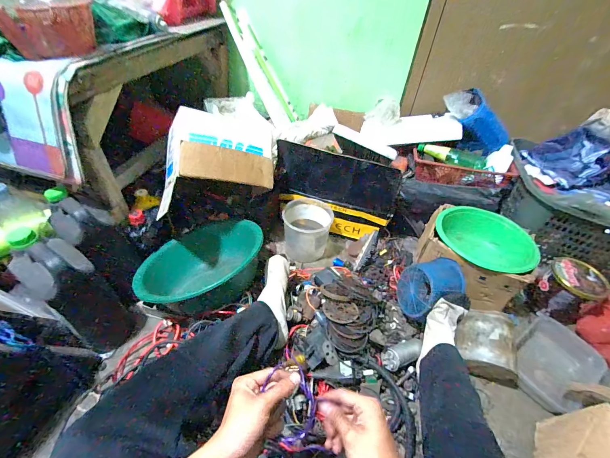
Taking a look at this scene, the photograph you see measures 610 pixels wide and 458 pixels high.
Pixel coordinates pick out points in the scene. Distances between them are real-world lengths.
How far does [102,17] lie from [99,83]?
0.560 ft

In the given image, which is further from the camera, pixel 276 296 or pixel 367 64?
pixel 367 64

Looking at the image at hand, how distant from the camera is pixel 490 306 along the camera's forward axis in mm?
863

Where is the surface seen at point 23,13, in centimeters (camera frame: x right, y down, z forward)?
(-51.8, -39.4, 53.5)

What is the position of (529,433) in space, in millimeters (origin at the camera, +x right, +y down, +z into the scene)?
(526, 480, 684)

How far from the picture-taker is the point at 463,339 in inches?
29.25

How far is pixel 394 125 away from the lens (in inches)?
42.39

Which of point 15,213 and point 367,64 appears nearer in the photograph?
point 15,213

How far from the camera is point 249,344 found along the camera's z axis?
61.9 centimetres

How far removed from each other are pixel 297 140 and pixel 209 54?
0.427 m

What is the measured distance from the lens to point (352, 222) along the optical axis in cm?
107.6

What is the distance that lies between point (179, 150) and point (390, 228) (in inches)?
28.57

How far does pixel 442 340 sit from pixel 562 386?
13.27 inches

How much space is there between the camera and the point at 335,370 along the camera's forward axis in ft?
2.181

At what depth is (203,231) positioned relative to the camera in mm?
931

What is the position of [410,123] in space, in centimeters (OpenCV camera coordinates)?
(38.5, -38.7, 106.7)

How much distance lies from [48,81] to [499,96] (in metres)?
1.336

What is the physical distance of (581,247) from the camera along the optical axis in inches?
34.97

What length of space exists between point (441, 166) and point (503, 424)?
76.5 cm

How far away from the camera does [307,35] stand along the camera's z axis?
1.111 metres

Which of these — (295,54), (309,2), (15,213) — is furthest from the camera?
(295,54)

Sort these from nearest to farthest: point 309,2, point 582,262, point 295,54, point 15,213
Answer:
point 15,213 < point 582,262 < point 309,2 < point 295,54

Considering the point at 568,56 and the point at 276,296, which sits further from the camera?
the point at 568,56
